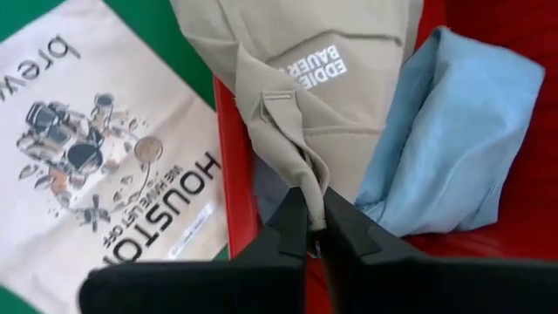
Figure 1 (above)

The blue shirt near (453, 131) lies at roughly 0.32 m from the camera.
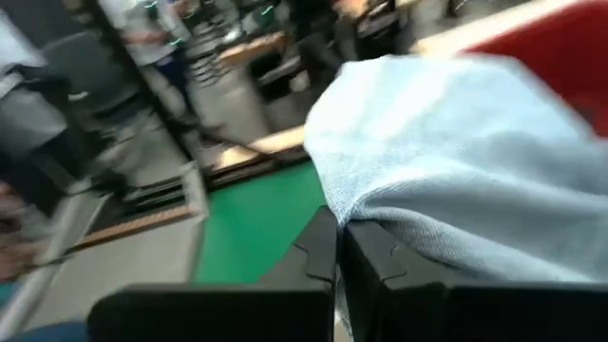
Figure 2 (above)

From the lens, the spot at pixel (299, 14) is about 0.37 m away.
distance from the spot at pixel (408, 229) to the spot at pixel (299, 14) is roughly 0.34 m
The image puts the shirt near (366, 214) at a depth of 0.10 m.
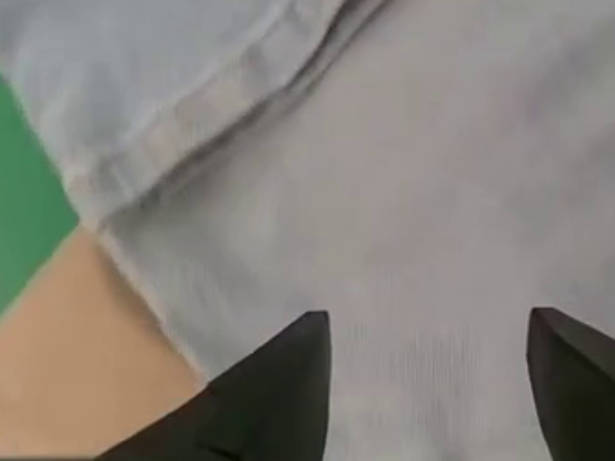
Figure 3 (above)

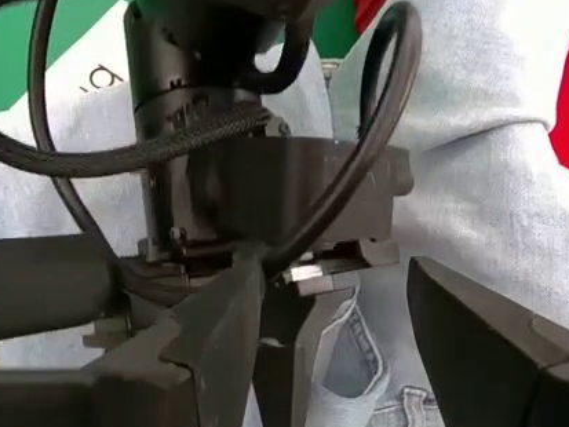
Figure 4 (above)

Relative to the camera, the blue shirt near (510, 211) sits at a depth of 0.24 m.
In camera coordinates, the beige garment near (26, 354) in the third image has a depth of 0.21 m.
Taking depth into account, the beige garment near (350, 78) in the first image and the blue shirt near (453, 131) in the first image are 0.25 m apart.
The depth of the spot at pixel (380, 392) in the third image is 0.18 m.
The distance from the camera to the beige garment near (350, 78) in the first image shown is 0.14 m.
